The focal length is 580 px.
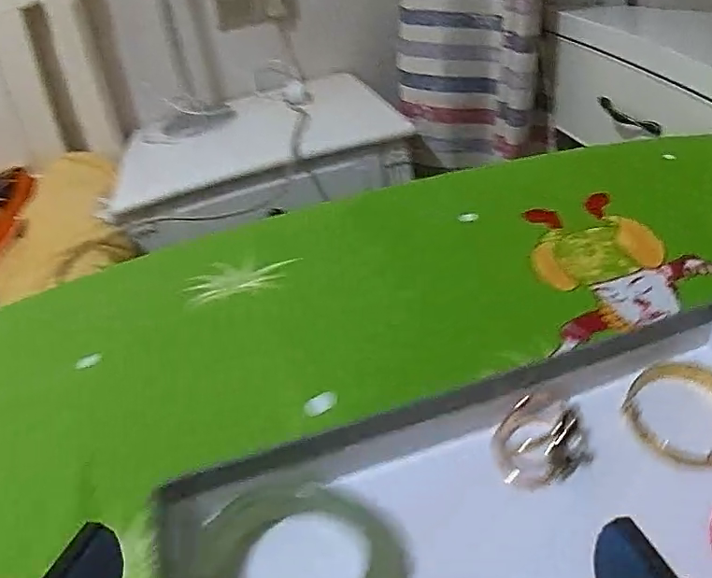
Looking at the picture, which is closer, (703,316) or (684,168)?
(703,316)

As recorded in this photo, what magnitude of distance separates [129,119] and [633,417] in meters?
1.222

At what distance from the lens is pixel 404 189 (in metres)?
0.446

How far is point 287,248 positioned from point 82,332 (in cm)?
15.3

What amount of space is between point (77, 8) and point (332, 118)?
58.1cm

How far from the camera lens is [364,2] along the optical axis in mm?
1183

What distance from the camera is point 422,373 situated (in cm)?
28.9

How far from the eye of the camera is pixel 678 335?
258 mm

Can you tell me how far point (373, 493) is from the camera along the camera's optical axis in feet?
0.760

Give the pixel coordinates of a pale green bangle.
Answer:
(320,575)

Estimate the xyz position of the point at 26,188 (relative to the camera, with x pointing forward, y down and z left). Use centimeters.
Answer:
(100.0, -21.9, 64.6)

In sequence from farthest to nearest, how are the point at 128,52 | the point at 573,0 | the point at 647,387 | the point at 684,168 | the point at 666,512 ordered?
the point at 128,52 > the point at 573,0 > the point at 684,168 > the point at 647,387 > the point at 666,512

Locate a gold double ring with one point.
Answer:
(539, 444)

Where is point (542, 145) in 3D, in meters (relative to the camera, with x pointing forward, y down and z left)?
(0.894, -0.242, -0.302)

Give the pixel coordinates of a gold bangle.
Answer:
(684, 415)

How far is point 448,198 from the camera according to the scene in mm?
428

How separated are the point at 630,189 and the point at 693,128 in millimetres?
251

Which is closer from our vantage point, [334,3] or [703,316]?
[703,316]

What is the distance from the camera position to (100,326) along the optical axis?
36.1cm

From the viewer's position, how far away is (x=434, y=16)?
0.930 m
